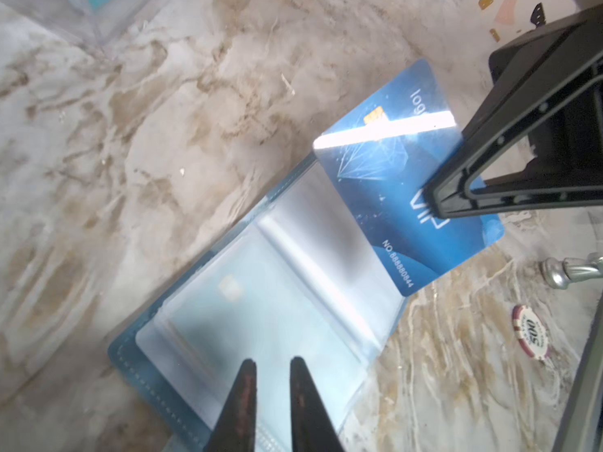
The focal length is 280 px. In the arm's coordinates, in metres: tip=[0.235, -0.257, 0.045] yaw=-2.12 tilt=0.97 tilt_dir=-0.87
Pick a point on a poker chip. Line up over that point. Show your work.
Poker chip: at (528, 327)
Where the gripper would land: (234, 374)
Offset right in the image ≈ 0.249 m
Offset up in the image ≈ 0.024 m
Image right, in the arm's axes = (cos(yaw), sin(yaw)) = (cos(-2.12), sin(-2.12)) = (-0.522, -0.853)
Image up, in the arm's axes = (-sin(yaw), cos(yaw)) = (0.853, -0.522)
Move = offset right * image right + offset up * image up = 0.249 * (-0.522, -0.853) + 0.024 * (0.853, -0.522) = (-0.110, -0.225) m
Goal = tip + move = (0.235, -0.257) + (-0.110, -0.225) = (0.125, -0.482) m
Length of the move = sqrt((-0.110)^2 + (-0.225)^2) = 0.250 m
Lined up before the move (within 0.02 m)? 0.250 >= 0.02, so no
